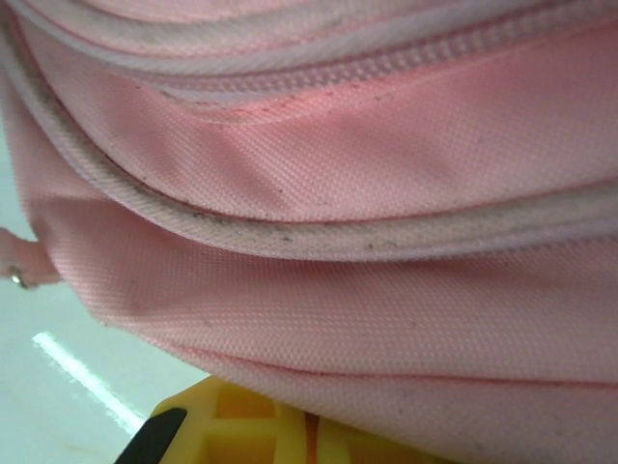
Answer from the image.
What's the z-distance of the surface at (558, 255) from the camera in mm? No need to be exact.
Approx. 71 millimetres.
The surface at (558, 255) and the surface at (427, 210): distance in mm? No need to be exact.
Approx. 26 millimetres.
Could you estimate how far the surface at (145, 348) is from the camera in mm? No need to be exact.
Approx. 160 millimetres.
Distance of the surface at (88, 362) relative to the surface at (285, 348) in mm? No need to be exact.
Approx. 144 millimetres.
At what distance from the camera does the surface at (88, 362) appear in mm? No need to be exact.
Approx. 169 millimetres.
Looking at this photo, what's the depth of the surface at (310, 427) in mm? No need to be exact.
Approx. 60 millimetres.
